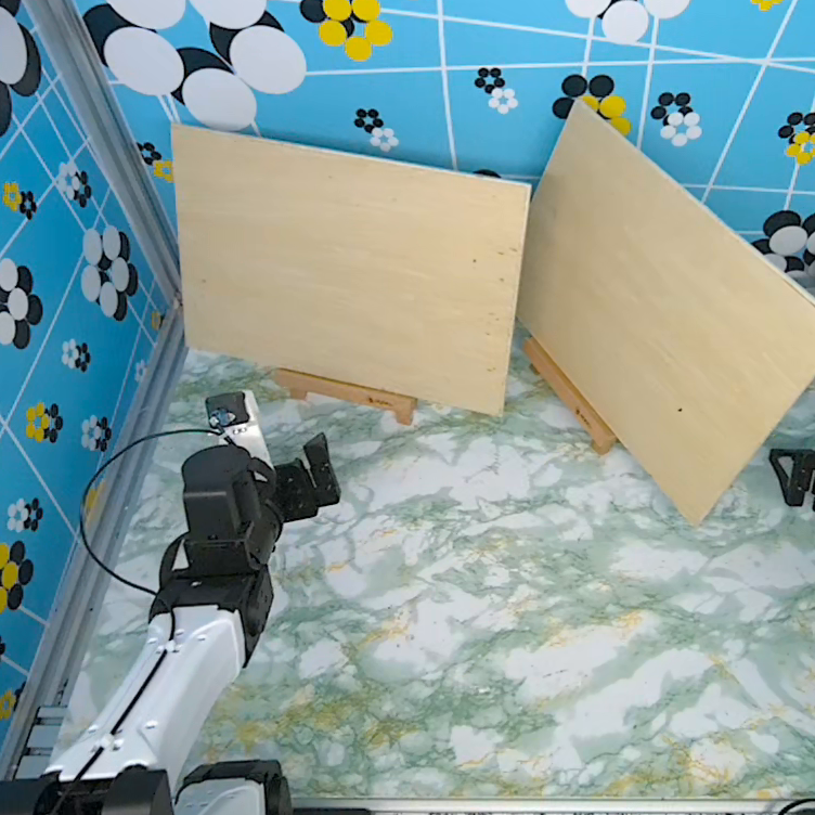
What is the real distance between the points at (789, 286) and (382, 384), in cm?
52.2
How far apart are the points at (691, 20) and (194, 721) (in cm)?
88.1
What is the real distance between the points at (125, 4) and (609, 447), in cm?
78.6
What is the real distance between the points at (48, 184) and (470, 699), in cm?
76.6
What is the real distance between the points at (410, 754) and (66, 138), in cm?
81.7
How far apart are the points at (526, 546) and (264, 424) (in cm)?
39.3
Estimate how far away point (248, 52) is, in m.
0.983
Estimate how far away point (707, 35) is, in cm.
97.3
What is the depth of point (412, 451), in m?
1.042
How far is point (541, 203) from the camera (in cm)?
104.4
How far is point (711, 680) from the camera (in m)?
0.856
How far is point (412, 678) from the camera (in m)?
0.863
